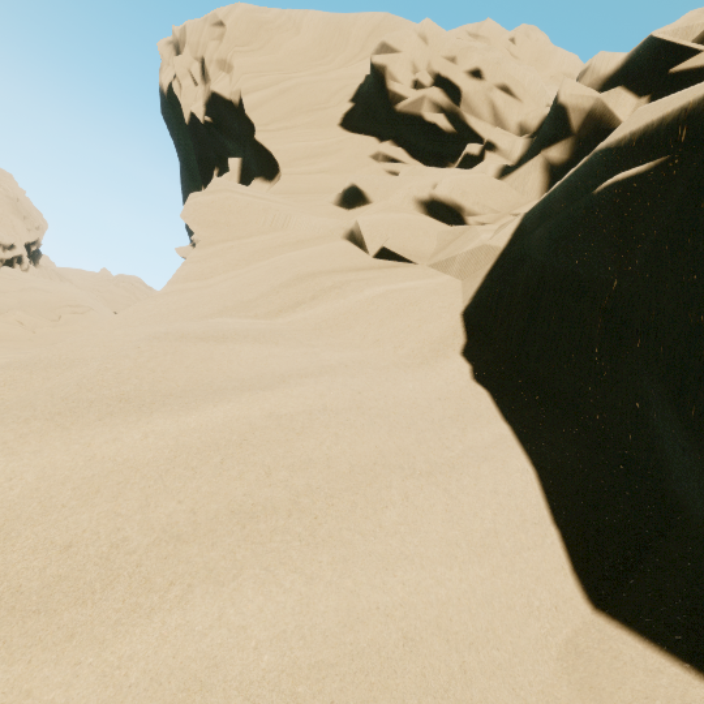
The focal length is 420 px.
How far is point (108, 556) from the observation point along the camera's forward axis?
1.27 metres

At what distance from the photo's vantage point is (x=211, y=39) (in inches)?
714

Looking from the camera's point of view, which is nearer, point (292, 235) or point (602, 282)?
point (602, 282)

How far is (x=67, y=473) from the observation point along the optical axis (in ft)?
4.86

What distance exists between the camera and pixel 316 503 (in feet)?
5.22

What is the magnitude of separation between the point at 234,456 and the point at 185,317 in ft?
7.39

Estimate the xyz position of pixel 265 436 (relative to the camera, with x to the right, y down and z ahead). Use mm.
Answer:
(-374, 361, 1834)

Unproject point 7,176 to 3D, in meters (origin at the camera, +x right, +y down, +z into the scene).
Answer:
(-56.36, -28.80, 68.47)

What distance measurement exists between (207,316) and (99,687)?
284cm

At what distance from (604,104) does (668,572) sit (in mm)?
5593

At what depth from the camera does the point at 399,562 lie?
1.46 meters

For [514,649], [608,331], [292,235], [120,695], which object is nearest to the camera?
[120,695]

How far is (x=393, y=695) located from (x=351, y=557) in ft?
1.29

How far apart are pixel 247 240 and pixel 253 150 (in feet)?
28.0

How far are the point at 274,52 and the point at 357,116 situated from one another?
793cm

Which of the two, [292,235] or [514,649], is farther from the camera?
[292,235]

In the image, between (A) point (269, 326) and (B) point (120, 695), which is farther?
(A) point (269, 326)

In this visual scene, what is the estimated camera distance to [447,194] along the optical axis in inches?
229

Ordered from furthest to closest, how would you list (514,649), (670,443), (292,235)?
1. (292,235)
2. (670,443)
3. (514,649)

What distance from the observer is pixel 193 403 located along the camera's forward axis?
6.44 feet

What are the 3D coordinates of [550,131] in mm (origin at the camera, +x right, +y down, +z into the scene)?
(2845, -3165, 5783)

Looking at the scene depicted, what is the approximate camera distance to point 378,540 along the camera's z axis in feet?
5.02

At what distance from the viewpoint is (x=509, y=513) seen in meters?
1.79
